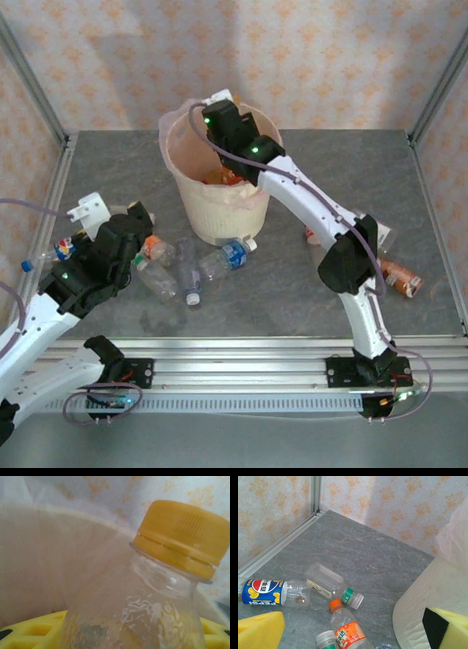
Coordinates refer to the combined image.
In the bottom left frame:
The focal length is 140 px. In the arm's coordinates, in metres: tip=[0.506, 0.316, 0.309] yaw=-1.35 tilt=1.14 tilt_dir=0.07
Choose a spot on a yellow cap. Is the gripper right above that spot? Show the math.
Yellow cap: at (179, 537)
Where the gripper would land: (117, 614)
Gap right in the picture: about 0.011 m
Gap up in the picture: about 0.017 m
Picture right, in the arm's axes = (cos(yaw), sin(yaw)) = (cos(-1.35), sin(-1.35)) = (0.219, -0.976)
Picture up, in the arm's axes = (-sin(yaw), cos(yaw)) = (0.976, 0.219)
Move = gap right * picture right + gap up * picture up = 0.011 * (0.219, -0.976) + 0.017 * (0.976, 0.219) = (0.019, -0.007) m
Target = tip + move = (0.506, 0.316) + (0.019, -0.007) = (0.525, 0.309) m
Length of the move = sqrt(0.019^2 + (-0.007)^2) = 0.02025 m
Lined up (within 0.02 m)? 0.02025 >= 0.02, so no
